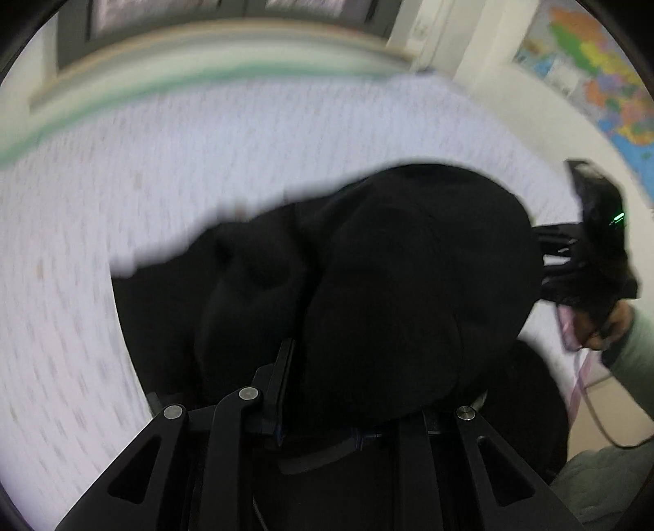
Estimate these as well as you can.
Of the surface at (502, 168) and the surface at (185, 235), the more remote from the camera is the surface at (502, 168).
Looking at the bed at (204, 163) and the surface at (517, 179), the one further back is the surface at (517, 179).
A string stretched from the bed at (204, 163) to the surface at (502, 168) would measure 31.7 in.
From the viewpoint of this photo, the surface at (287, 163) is 17.6 in away.
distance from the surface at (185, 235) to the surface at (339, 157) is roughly 13.9 in
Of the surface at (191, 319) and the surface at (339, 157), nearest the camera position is the surface at (191, 319).
